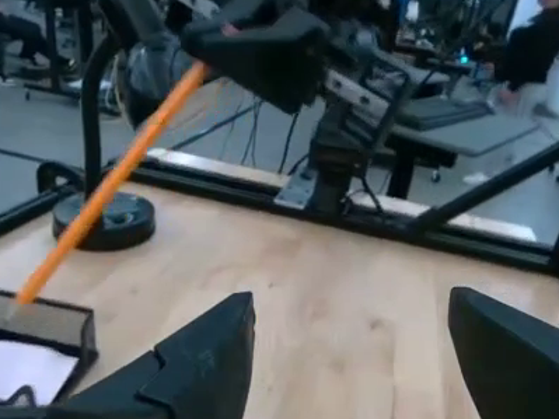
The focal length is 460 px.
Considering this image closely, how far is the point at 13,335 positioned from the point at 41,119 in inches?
158.60

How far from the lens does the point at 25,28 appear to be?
443.2 centimetres

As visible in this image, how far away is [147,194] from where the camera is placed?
0.738 metres

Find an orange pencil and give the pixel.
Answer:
(108, 178)

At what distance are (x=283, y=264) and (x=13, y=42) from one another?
5.061m

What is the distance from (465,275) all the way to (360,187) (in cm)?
27.6

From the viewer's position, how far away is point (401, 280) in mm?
583

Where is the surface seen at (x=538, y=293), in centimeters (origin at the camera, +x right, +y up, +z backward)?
(35.4, -11.5, -59.1)

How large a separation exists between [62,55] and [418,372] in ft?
16.225

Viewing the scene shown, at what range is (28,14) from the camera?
4.431m

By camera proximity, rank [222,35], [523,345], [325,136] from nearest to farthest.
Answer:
[523,345]
[222,35]
[325,136]

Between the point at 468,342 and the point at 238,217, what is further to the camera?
the point at 238,217

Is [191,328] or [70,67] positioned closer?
[191,328]

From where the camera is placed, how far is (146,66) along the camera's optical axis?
48.8cm

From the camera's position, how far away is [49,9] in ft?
13.495

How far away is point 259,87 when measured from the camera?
0.892 feet

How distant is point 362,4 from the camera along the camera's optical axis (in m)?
0.299

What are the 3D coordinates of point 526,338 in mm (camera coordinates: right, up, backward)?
(41, -22, -72)
